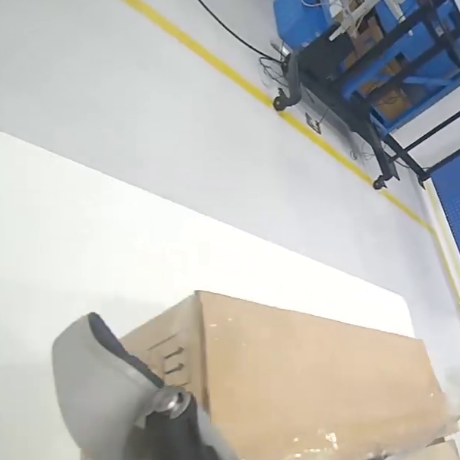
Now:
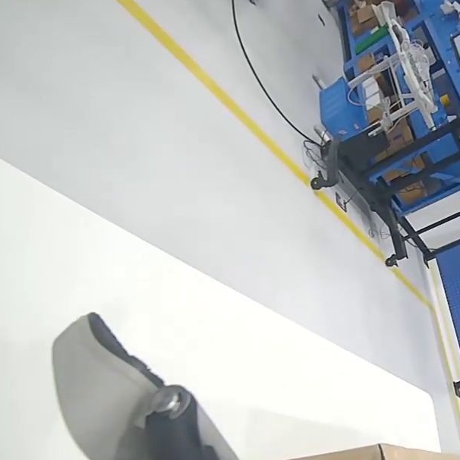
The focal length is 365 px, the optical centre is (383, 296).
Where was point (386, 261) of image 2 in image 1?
[374, 184]
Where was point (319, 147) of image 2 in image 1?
[278, 64]
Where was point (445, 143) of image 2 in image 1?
[418, 37]
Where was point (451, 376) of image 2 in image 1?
[458, 296]
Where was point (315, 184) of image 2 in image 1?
[278, 104]
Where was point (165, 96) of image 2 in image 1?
[83, 20]
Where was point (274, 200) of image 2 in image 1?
[232, 126]
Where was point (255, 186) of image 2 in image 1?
[206, 111]
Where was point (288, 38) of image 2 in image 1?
out of view
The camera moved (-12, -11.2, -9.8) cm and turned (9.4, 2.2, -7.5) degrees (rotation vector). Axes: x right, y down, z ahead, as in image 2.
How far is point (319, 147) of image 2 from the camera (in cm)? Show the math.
Same point in image 1: (278, 64)
Lens distortion: too large to triangulate
Depth: about 255.2 cm
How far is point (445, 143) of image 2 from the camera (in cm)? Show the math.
Same point in image 1: (418, 37)
Lens distortion: too large to triangulate
Depth: about 267.9 cm
